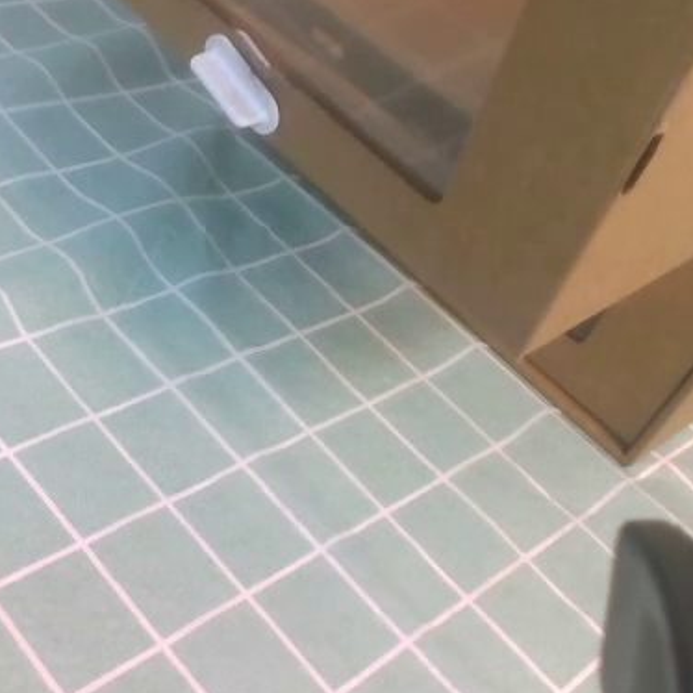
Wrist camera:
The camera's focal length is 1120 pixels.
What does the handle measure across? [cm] Edge to edge, the handle spans 1.5 centimeters.
